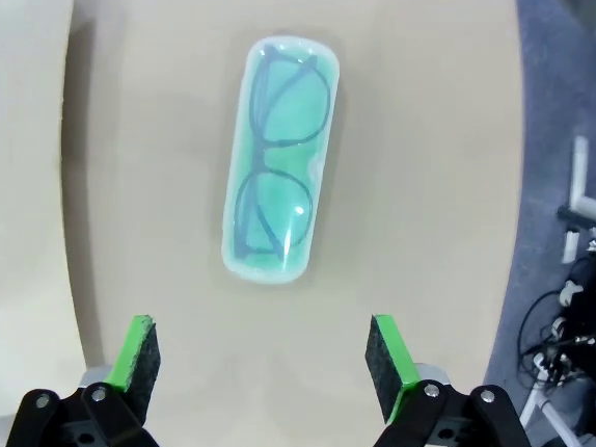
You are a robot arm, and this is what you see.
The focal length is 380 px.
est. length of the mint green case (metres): 0.17
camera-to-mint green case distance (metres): 0.24
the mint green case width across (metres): 0.06
